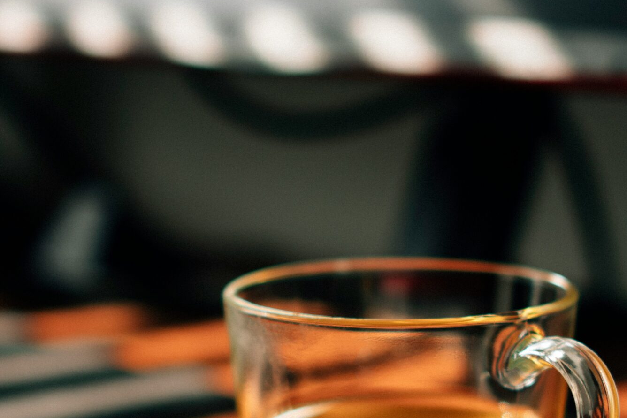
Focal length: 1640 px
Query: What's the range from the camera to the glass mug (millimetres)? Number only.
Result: 452
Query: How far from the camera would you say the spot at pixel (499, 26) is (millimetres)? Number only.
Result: 634
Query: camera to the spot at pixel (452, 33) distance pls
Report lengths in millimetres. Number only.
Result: 647
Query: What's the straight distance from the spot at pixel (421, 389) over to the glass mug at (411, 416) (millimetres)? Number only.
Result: 8
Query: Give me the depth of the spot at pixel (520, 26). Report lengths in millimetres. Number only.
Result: 626
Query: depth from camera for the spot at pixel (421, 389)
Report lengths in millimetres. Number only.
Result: 453
